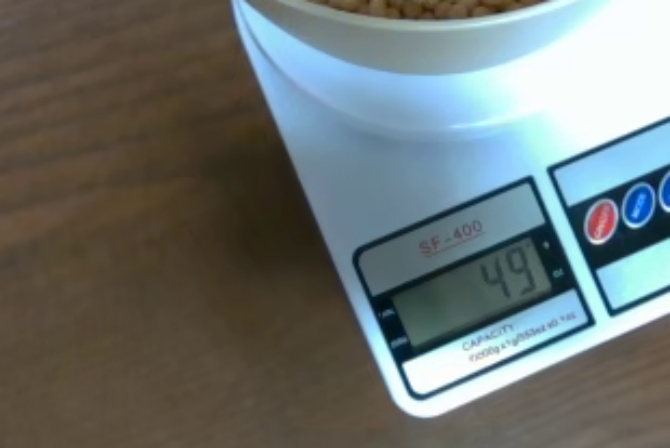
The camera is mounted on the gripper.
* **object width the display located at (502,280) (mm):** 19
* **true length of the display located at (502,280) (mm):** 51
* **the display located at (502,280) ↔ the white scale located at (545,202) distance (mm):** 31
